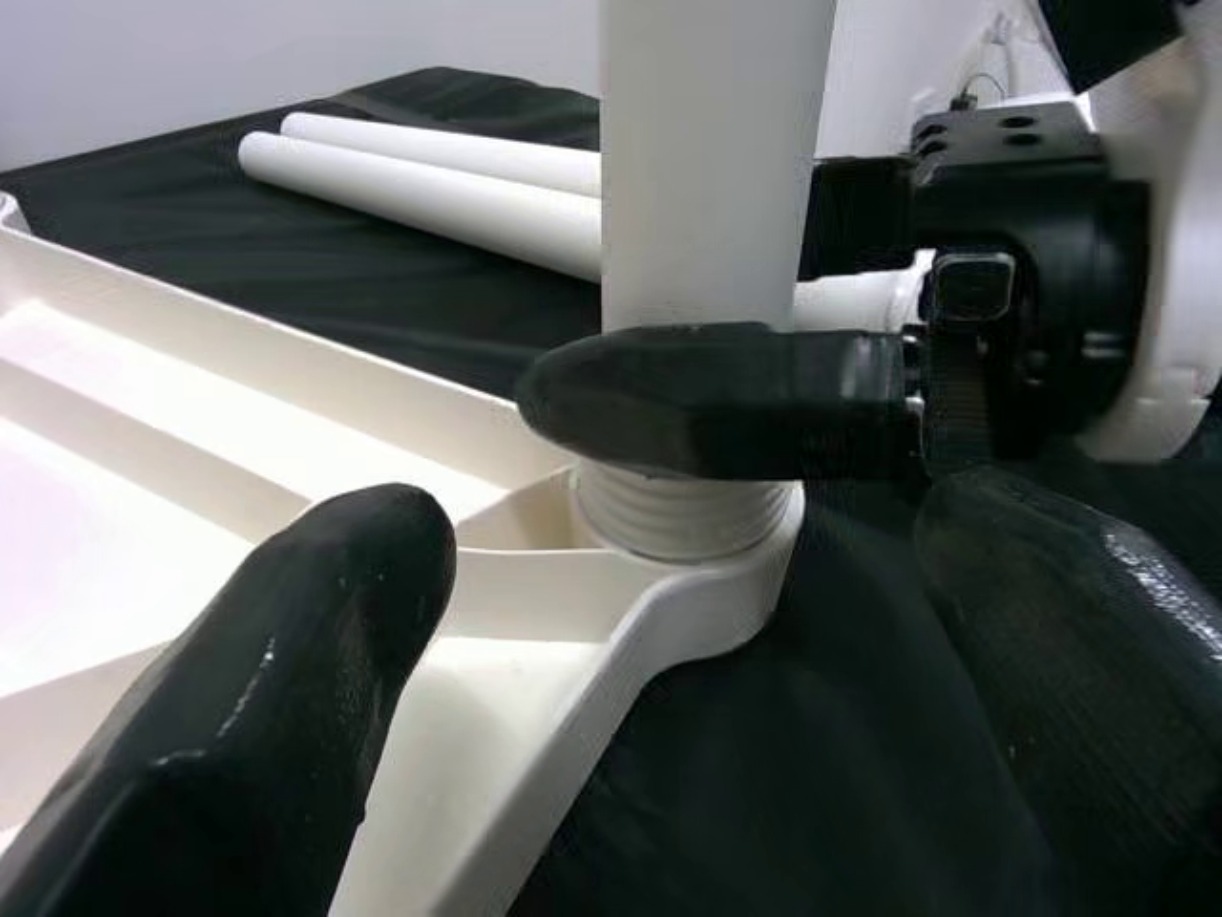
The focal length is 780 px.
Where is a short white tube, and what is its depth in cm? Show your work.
Position in the image: (545, 228)
Endpoints: (414, 226), (432, 166)
Span in pixels = √((432 − 414)² + (226 − 166)²) = 63 px
Actual span ≈ 2.7 cm
Depth = focal length × actual span ÷ span in pixels = 780 × 2.7 ÷ 63 = 33.4 cm
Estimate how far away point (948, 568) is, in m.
0.090
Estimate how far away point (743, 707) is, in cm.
16.9
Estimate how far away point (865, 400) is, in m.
0.118
